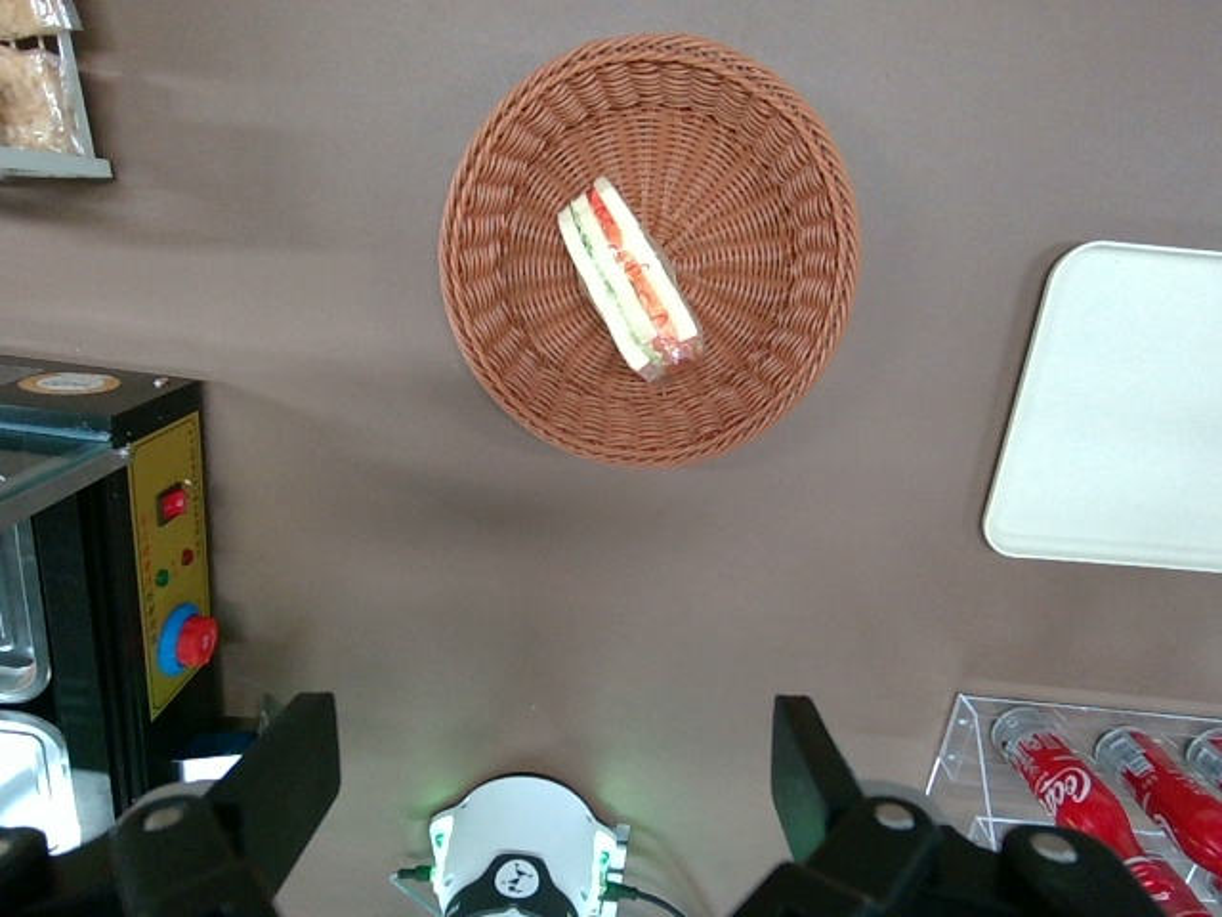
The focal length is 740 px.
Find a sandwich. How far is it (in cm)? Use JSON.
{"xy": [627, 279], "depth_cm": 48.2}
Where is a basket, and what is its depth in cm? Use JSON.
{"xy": [516, 344], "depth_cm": 56.8}
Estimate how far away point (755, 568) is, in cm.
65.7
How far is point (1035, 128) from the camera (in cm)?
53.7
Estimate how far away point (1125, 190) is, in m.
0.55
